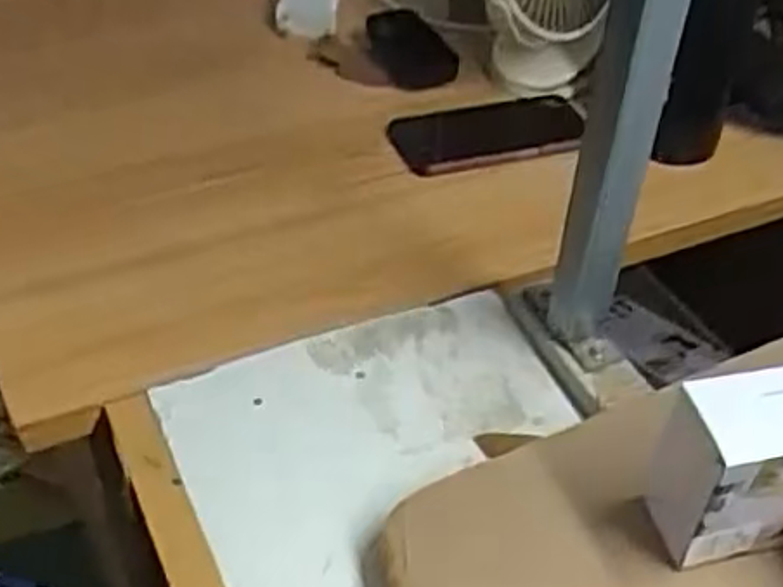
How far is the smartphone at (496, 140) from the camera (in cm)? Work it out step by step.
Edge pixels: (394, 150), (584, 118)
Actual size parallel to the image plane: about 15.3 cm
Size in pixels = sqrt((584 - 394)^2 + (150 - 118)^2) = 193 px
Focal length: about 1020 px
Distance = focal length * actual size / size in pixels = 1020 * 15.3 / 193 = 80.9 cm
